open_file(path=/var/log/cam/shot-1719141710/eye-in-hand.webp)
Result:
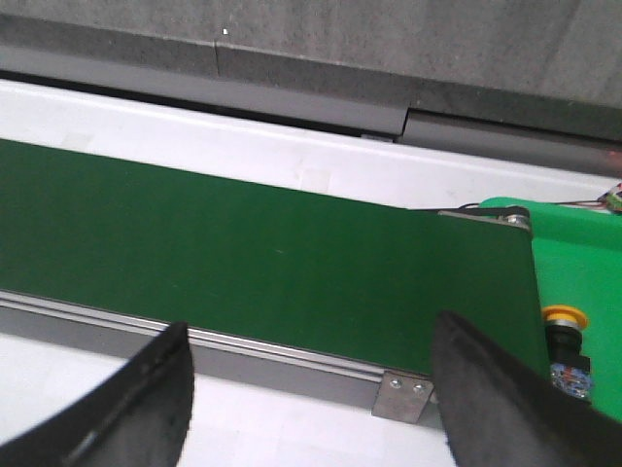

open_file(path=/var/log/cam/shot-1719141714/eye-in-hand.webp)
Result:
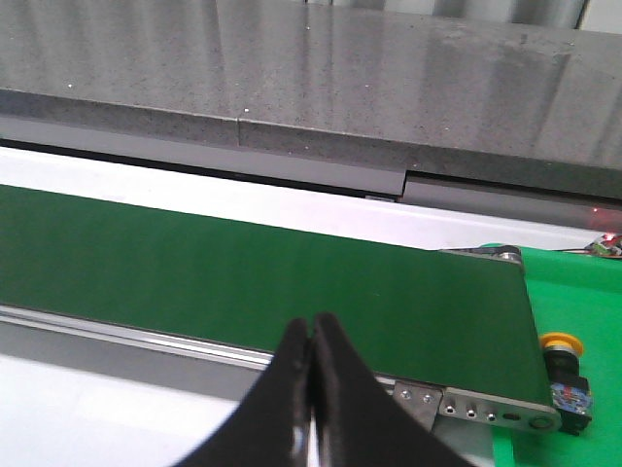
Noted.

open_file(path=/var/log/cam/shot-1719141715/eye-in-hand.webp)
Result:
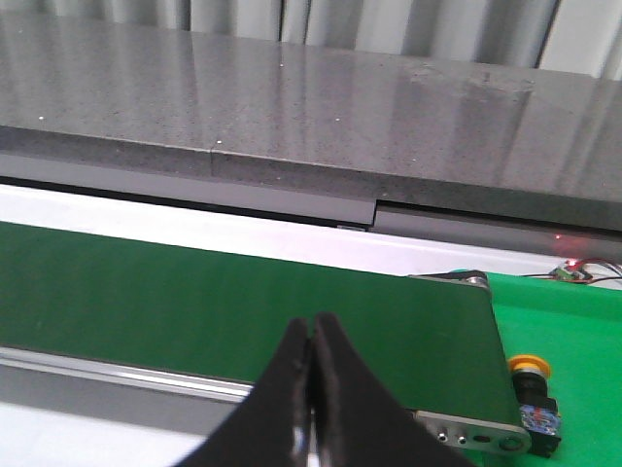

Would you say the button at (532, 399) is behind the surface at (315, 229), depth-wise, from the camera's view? no
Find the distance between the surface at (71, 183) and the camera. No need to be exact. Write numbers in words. sixty-eight centimetres
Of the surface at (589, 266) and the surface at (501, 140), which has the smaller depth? the surface at (589, 266)
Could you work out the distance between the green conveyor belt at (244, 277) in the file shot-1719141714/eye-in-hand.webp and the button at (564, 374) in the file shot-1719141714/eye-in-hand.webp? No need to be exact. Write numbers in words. twenty-eight centimetres
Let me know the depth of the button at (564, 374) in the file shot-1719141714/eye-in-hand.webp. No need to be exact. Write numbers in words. forty centimetres
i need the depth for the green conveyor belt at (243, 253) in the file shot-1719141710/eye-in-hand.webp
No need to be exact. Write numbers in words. thirty-eight centimetres
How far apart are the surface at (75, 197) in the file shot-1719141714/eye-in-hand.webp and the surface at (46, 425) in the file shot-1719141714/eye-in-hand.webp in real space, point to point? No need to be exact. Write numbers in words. twenty-three centimetres
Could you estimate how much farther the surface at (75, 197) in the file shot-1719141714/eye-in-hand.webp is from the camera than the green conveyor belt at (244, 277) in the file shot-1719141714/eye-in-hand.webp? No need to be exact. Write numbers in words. eight centimetres
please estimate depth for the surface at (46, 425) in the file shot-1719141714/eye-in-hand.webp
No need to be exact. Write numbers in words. thirty-eight centimetres
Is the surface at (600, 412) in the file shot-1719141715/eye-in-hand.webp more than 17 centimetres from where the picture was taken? yes
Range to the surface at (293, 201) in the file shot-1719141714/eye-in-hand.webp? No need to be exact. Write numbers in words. sixty-four centimetres
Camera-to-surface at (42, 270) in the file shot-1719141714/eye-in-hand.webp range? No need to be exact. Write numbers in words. forty-two centimetres
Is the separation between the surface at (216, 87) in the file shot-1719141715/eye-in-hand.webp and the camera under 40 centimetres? no
